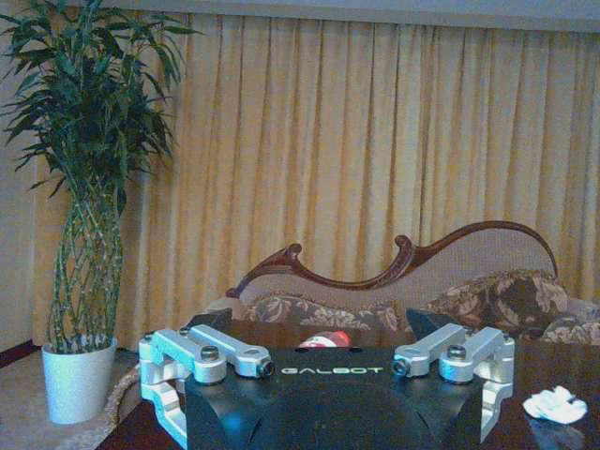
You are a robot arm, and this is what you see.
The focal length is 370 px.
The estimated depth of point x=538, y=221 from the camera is 8 feet.
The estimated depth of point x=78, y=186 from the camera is 6 feet.
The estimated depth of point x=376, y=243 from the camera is 8 feet.
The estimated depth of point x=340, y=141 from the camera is 8 feet.
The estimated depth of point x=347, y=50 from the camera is 8 feet.
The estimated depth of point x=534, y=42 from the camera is 8 feet.
